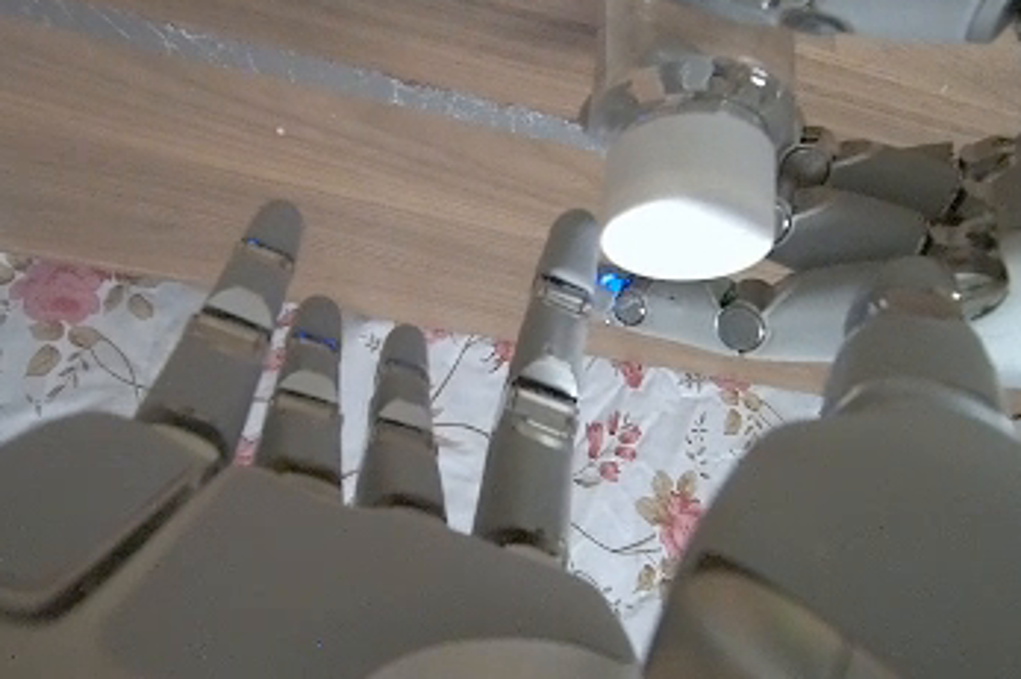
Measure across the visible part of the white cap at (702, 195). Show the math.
Actual size ≈ 3.8 cm
Endpoints: (604, 195), (775, 195)
Size in the image = 775 - 604 = 171 px
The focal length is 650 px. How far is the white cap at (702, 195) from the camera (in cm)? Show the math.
Depth = focal length * actual size / size in the image = 650 * 3.8 / 171 = 14.4 cm
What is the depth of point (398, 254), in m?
0.45
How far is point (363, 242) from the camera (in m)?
0.43
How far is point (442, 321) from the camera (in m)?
0.54
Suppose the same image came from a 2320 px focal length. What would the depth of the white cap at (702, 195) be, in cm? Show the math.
Depth = focal length * actual size / size in the image = 2320 * 3.8 / 171 = 51.6 cm
